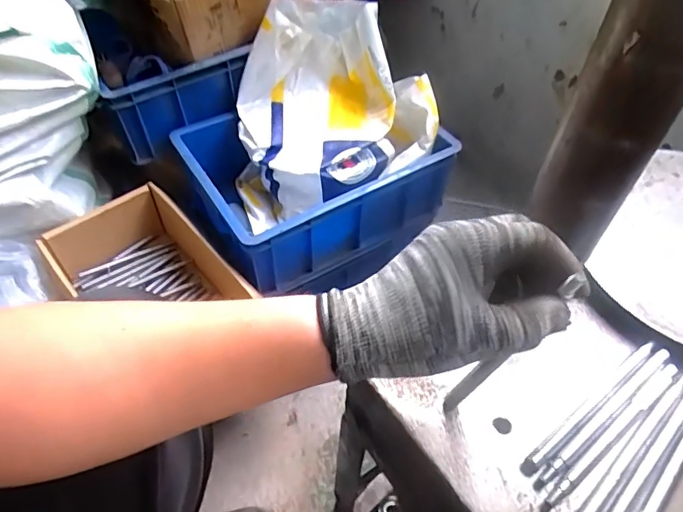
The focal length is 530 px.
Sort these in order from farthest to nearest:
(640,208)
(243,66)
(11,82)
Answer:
(243,66)
(11,82)
(640,208)

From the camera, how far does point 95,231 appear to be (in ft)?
2.882

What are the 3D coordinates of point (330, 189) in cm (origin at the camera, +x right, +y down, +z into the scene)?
(-1.7, -10.6, 84.6)

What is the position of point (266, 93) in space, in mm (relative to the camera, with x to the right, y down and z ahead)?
(-127, -274, 891)

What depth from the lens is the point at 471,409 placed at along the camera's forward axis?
419 mm

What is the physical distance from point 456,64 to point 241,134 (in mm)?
585

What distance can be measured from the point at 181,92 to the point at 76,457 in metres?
0.649

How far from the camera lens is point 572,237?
0.408m

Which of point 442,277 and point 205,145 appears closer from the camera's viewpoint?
point 442,277

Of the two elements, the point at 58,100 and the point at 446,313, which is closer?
the point at 446,313

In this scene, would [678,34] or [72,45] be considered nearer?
[678,34]

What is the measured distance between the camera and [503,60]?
1107 millimetres

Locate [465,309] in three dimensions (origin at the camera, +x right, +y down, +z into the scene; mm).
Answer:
(68, 29, 289)

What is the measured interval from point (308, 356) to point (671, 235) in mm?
401

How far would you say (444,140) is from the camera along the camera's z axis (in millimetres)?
851

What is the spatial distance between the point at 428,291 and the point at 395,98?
0.661 m

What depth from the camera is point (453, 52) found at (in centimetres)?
122.2

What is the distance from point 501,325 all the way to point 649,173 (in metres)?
0.380

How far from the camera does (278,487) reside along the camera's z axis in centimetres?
78.9

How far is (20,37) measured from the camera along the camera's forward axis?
686mm

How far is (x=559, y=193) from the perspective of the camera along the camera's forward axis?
1.282 feet

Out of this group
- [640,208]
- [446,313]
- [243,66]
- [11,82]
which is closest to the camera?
[446,313]

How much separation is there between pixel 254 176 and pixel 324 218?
0.224m
